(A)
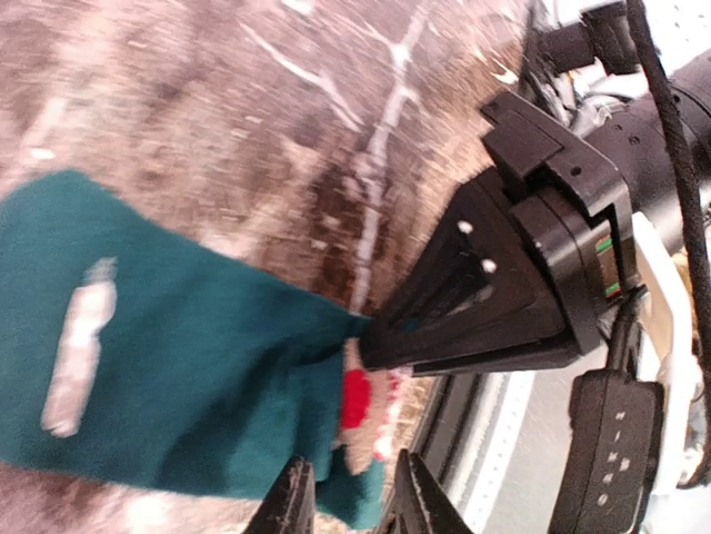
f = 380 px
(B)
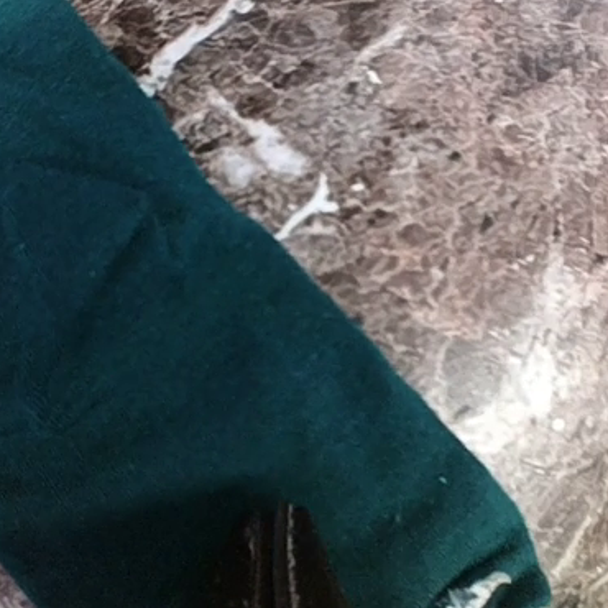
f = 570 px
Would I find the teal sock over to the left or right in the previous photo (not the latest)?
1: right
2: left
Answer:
2
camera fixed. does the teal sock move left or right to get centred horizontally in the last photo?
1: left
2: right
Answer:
2
